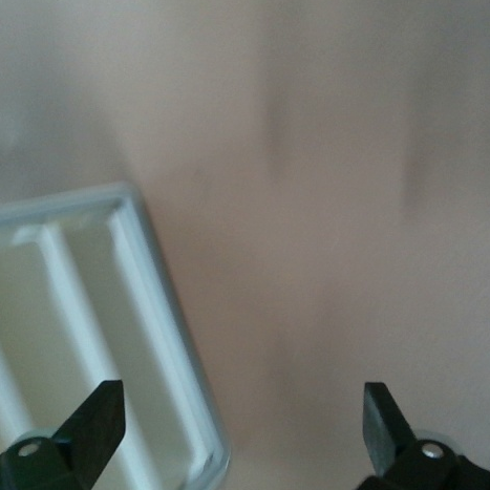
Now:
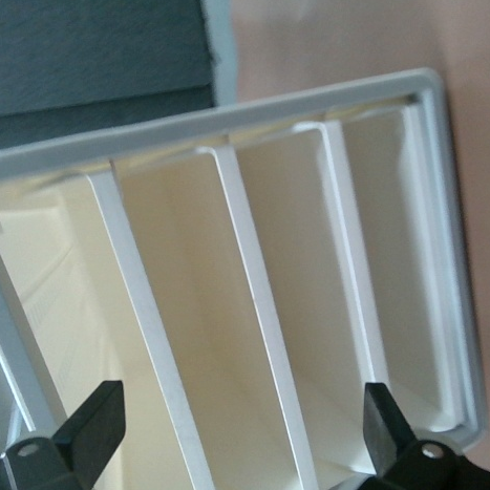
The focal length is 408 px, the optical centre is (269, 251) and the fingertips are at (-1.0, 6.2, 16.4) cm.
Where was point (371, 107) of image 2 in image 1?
[86, 211]
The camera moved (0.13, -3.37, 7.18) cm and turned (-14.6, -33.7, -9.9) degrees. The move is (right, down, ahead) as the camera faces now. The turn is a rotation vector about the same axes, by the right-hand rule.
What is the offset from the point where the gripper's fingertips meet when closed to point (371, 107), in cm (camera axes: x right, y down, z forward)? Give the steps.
In image 1: (86, 211)
Lens distortion: small, but the parallax is too slight for a reliable depth
Depth ≈ 26.2 cm
Right of the camera = (x − centre x) × depth ÷ focal length = (371 − 269) × 26.2 ÷ 408 = 6.5 cm
Down from the camera = (y − centre y) × depth ÷ focal length = (107 − 251) × 26.2 ÷ 408 = -9.2 cm
From the fingertips = (right, down, depth) − fingertips = (6.5, -9.2, 26.2) − (-1.0, 6.2, 16.4) = (7.5, -15.4, 9.8) cm
Would closing now pinch that exact spot? no
